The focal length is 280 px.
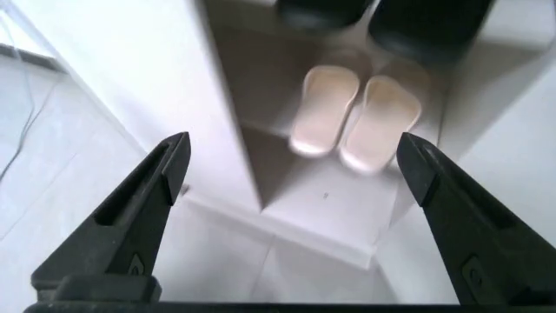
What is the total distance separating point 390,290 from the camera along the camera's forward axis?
2.065 feet

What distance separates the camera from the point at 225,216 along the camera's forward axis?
771mm

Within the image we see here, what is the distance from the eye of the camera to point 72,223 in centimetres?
82.8

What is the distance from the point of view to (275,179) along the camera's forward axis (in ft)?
2.261

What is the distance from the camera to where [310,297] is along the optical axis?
65.2cm

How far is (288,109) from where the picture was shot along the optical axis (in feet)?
1.613
